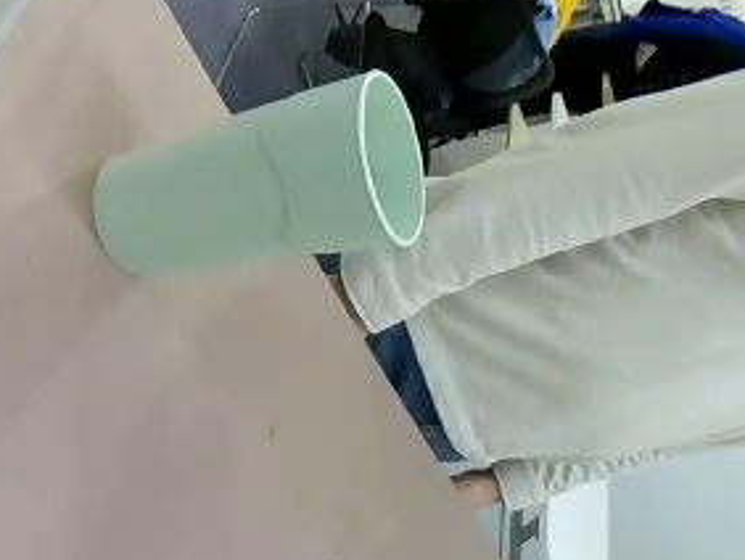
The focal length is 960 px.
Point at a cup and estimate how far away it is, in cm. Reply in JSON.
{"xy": [268, 173], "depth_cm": 43.4}
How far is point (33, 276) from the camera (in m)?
0.43
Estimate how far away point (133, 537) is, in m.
0.49
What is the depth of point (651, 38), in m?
2.67
